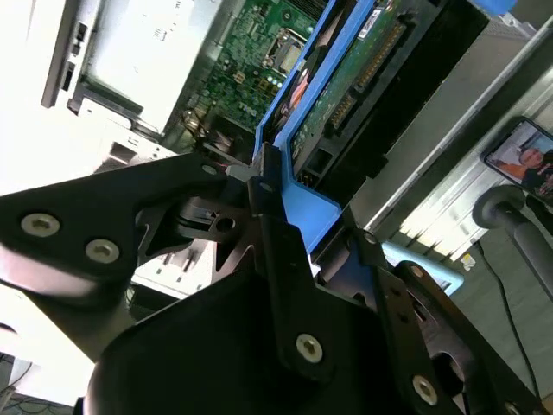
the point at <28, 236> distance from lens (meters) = 0.06
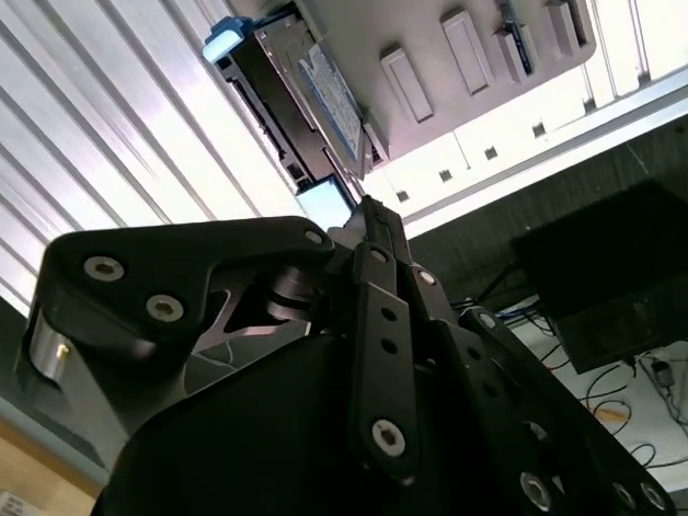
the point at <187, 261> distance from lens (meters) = 0.08
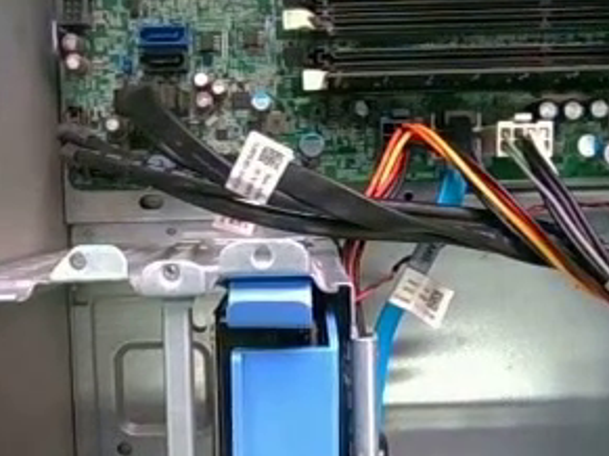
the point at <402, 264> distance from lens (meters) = 0.26
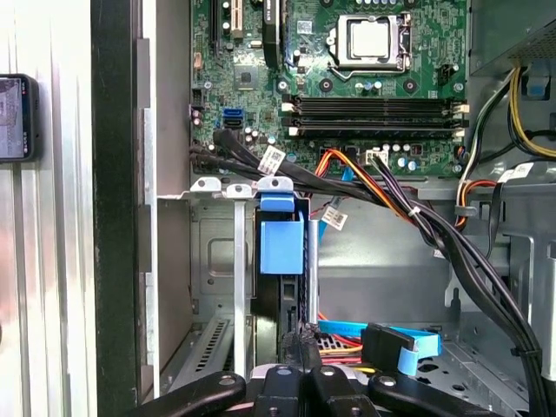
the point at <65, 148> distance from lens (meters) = 0.33
